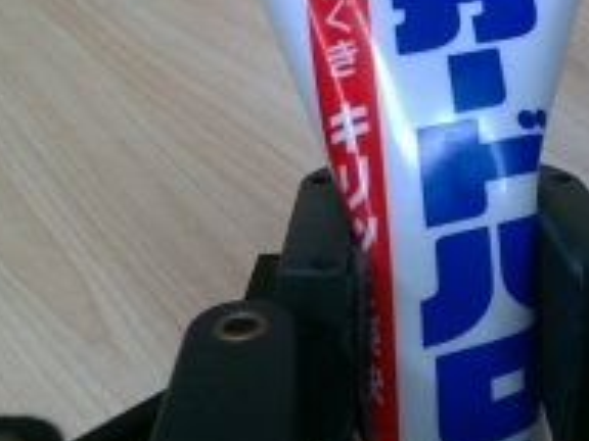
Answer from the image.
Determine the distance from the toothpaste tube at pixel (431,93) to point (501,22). Approx. 1.2 cm.
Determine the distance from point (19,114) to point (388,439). Approx. 17.5 cm.
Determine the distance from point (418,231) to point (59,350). Approx. 13.7 cm.
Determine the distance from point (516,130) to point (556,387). Approx. 3.1 cm.
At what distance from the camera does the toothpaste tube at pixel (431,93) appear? Approx. 7.8 cm.
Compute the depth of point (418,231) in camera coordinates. Approx. 8.0 cm.
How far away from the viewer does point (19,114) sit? Approx. 21.7 cm.
